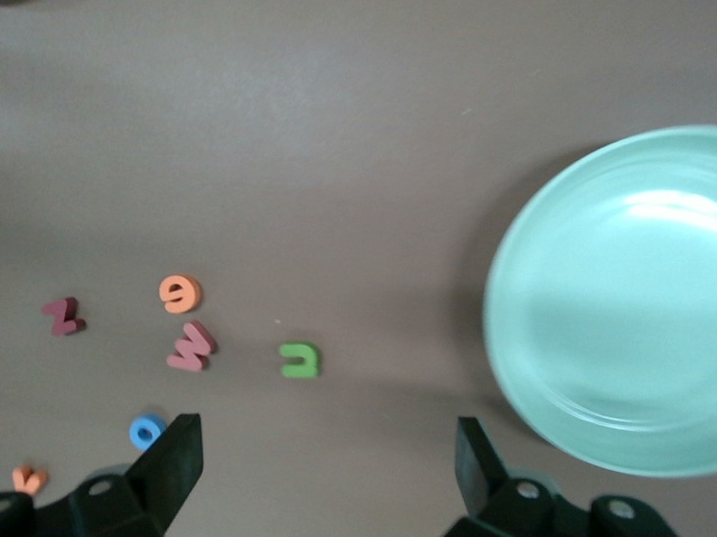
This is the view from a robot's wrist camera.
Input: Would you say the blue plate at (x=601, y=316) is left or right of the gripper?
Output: right
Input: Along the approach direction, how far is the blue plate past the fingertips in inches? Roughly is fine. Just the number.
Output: 4
